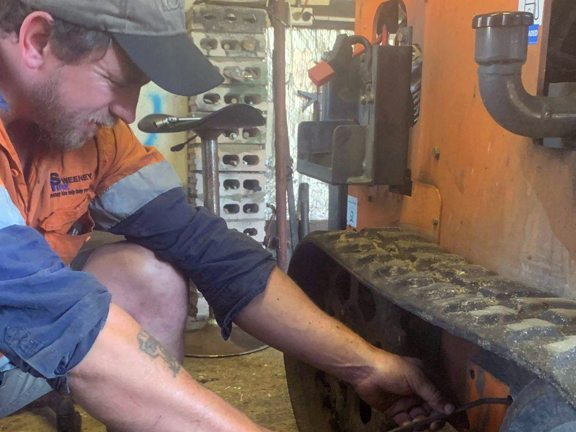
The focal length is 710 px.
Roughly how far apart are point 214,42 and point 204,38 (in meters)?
0.06

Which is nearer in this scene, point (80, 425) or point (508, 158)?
point (508, 158)

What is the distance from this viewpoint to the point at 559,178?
121cm

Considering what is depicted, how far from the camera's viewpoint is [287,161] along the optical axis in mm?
3889

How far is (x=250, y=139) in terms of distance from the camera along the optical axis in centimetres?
393

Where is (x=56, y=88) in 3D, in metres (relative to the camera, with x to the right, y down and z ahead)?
(-0.42, -0.23, 1.26)

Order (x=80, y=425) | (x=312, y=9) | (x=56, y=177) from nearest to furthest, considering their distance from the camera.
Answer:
(x=56, y=177) → (x=80, y=425) → (x=312, y=9)

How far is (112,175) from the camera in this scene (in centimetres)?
162

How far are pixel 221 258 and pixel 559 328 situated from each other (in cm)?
79

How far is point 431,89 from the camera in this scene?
1.63m

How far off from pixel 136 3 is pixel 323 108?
2.92 ft

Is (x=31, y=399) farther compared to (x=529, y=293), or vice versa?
(x=31, y=399)

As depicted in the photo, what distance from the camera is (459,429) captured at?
1.50 metres

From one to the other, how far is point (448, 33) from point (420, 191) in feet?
1.20

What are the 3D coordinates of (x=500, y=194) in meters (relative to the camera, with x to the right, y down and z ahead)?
(0.41, -0.04, 1.37)

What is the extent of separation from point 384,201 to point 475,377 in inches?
24.6

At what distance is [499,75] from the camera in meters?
1.13

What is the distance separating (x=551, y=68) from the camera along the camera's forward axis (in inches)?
54.0

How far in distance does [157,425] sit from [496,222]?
0.74 m

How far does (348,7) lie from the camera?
4513 millimetres

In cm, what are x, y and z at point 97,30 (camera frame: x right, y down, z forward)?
(-33, -32, 121)

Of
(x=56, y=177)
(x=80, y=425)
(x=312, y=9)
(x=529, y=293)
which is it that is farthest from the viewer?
(x=312, y=9)

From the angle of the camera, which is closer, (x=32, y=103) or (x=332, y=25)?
(x=32, y=103)
